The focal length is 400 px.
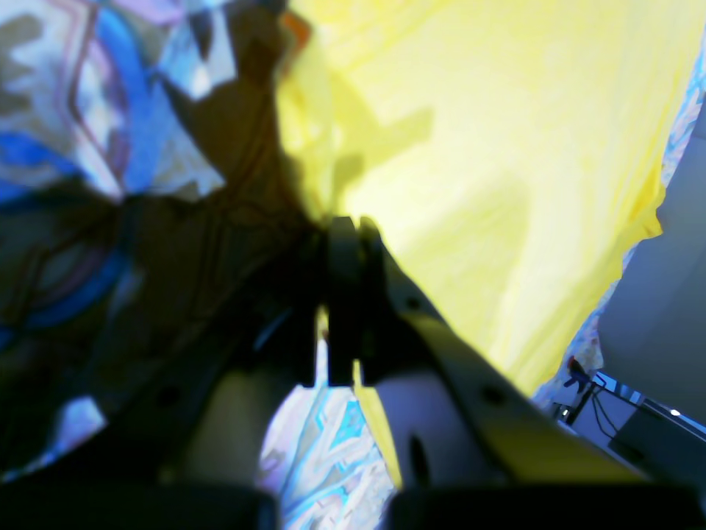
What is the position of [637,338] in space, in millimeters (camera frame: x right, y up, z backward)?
(665, -173, -951)

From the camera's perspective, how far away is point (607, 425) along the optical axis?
169.6 cm

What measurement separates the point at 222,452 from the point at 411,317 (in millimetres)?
43

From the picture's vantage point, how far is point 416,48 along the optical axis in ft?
0.40

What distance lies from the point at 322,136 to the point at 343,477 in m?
0.18

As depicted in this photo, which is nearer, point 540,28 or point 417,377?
point 417,377

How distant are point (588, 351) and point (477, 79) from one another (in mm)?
1087

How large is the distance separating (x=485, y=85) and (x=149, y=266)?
140 millimetres

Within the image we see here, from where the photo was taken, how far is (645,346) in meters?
0.95

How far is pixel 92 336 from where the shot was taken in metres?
0.08

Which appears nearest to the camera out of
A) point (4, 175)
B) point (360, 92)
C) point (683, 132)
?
point (4, 175)

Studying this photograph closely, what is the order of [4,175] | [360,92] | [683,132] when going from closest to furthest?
[4,175] → [360,92] → [683,132]

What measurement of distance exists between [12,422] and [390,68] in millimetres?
126

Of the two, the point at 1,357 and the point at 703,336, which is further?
the point at 703,336

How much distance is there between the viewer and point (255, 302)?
87 mm

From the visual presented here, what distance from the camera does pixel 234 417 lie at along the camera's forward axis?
0.07 meters

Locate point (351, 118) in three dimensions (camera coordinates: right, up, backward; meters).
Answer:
(0.000, 0.042, -0.115)

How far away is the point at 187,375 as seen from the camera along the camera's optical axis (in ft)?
0.22

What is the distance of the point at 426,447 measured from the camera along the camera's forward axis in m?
0.08

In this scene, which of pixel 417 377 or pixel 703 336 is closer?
pixel 417 377

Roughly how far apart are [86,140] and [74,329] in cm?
3.8

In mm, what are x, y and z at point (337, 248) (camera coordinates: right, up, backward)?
(-4, 4, -98)

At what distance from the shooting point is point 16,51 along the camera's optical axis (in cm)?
5.9
